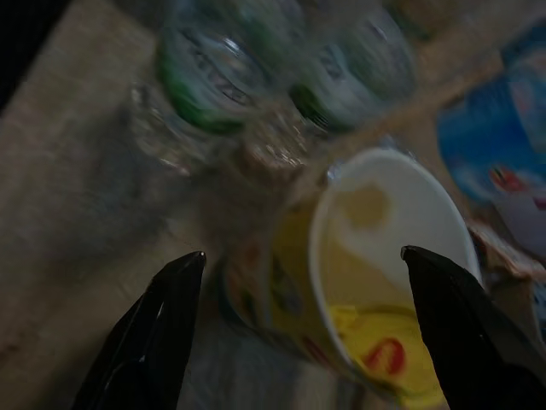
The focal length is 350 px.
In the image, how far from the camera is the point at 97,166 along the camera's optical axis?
174 millimetres

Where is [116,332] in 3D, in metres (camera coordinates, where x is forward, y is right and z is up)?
(0.073, -0.033, -0.028)

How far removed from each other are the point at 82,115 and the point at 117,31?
59mm

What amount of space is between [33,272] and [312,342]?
12.3cm

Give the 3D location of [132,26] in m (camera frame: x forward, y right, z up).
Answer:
(0.205, -0.084, 0.103)

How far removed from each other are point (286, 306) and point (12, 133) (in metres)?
0.145

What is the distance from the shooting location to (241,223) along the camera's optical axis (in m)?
0.217

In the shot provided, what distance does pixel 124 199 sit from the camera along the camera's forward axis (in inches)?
7.03

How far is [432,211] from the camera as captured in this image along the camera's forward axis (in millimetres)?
154

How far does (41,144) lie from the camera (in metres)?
0.162

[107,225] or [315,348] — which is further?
[107,225]

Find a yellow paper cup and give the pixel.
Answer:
[357,256]

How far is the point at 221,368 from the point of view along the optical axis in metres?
0.183

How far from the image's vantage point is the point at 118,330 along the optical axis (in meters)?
0.074

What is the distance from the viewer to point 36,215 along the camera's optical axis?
15.5 centimetres

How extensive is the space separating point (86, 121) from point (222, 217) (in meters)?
0.089

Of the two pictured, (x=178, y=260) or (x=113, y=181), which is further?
(x=113, y=181)
